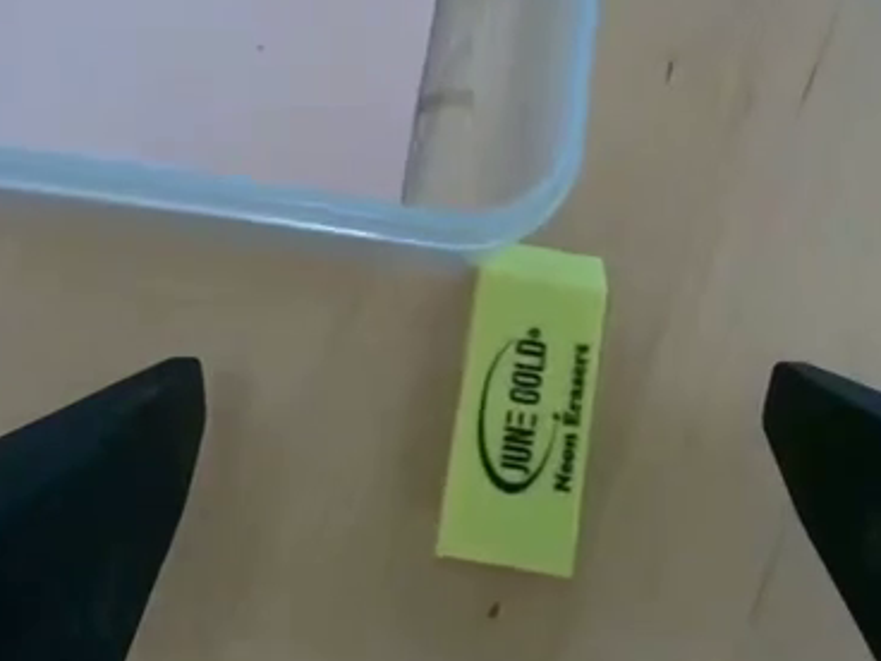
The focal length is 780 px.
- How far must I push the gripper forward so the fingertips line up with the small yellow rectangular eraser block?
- 0.9 centimetres
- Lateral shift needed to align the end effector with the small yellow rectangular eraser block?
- 0.7 centimetres to the right
